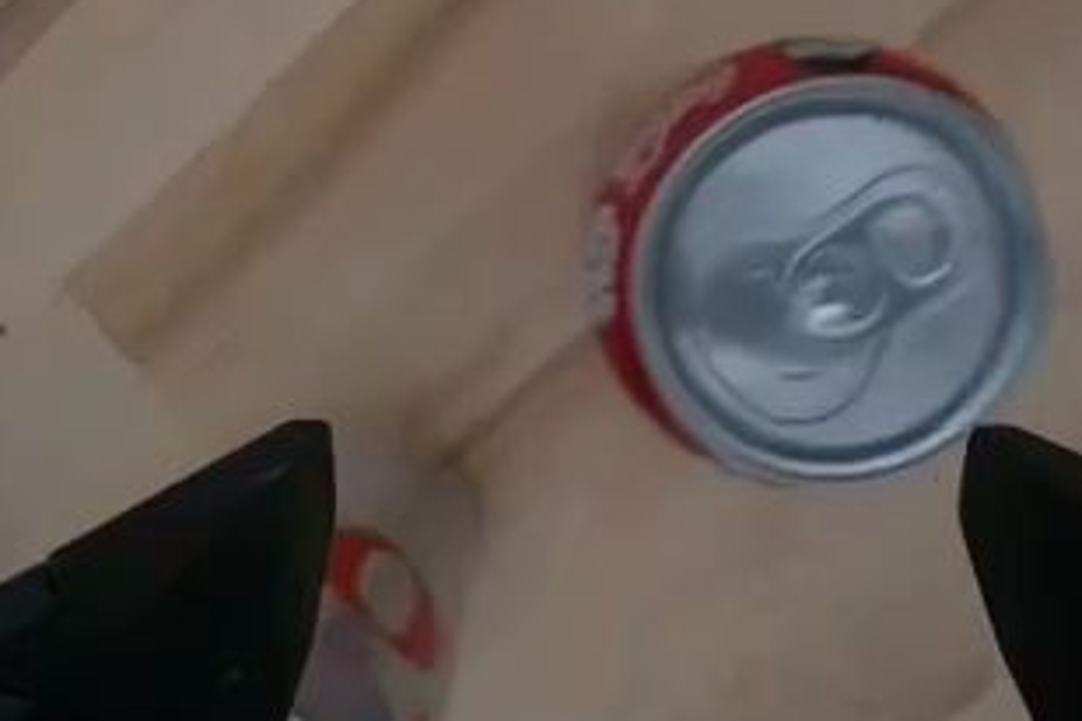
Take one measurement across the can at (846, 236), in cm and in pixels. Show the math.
Actual size ≈ 5.9 cm
Edge pixels: (661, 421), (978, 105)
Apparent size = √((978 − 661)² + (421 − 105)²) = 448 px
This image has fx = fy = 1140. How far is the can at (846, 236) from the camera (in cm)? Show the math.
Depth = focal length × actual size ÷ apparent size = 1140 × 5.9 ÷ 448 = 15.0 cm
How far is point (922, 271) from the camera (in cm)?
14.7
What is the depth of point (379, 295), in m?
0.273
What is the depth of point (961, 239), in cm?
14.7
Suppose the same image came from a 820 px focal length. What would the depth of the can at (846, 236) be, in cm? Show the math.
Depth = focal length × actual size ÷ apparent size = 820 × 5.9 ÷ 448 = 10.8 cm
